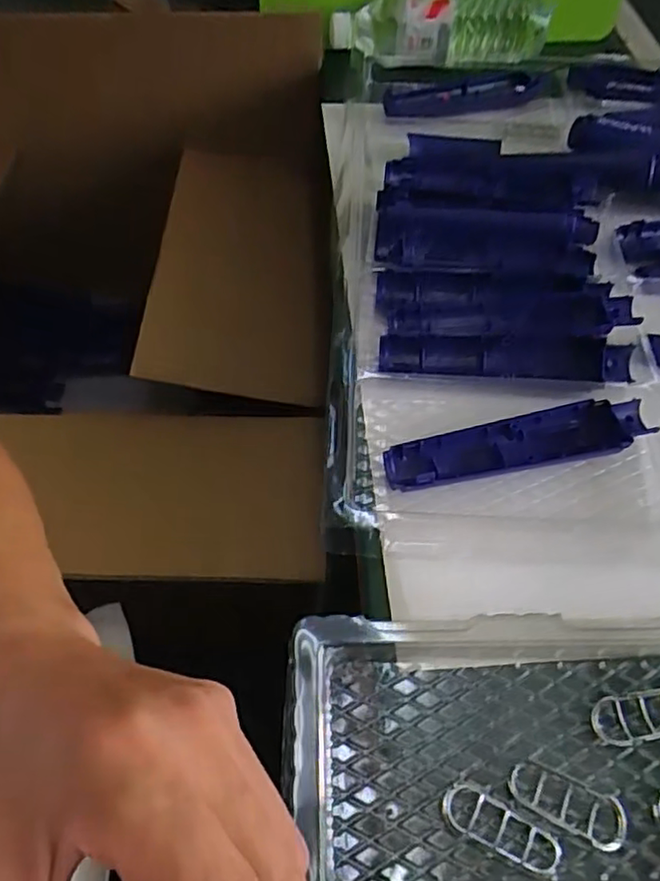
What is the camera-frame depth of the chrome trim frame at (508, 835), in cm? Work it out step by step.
Edge pixels: (442, 796), (560, 863)
Actual span parallel to the image plane ≈ 6.1 cm
Span in pixels = √((560 - 442)² + (863 - 796)²) = 136 px
Focal length ≈ 630 px
Depth = focal length · actual span / span in pixels = 630 · 6.1 / 136 = 28.3 cm
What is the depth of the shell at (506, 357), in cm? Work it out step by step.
Edge pixels: (378, 350), (629, 361)
Actual span parallel to the image plane ≈ 17.2 cm
Span in pixels = √((629 - 378)² + (361 - 350)²) = 251 px
Depth = focal length · actual span / span in pixels = 630 · 17.2 / 251 = 43.2 cm
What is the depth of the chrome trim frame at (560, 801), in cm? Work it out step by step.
Edge pixels: (510, 774), (627, 833)
Actual span parallel to the image plane ≈ 6.1 cm
Span in pixels = √((627 - 510)² + (833 - 774)²) = 131 px
Depth = focal length · actual span / span in pixels = 630 · 6.1 / 131 = 29.3 cm
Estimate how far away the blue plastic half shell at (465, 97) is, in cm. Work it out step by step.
Edge pixels: (383, 104), (549, 85)
Actual span parallel to the image plane ≈ 17.2 cm
Span in pixels = √((549 - 383)² + (104 - 85)²) = 167 px
Depth = focal length · actual span / span in pixels = 630 · 17.2 / 167 = 64.9 cm
